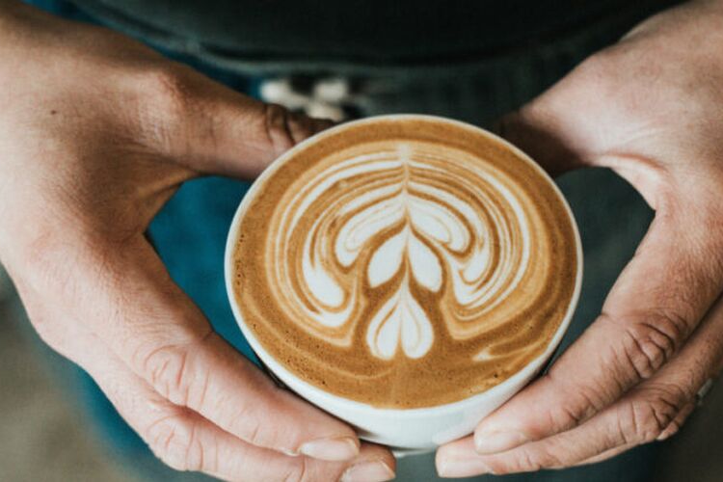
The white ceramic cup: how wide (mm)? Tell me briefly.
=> That'd be about 90 mm.
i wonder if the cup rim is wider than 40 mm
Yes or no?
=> yes
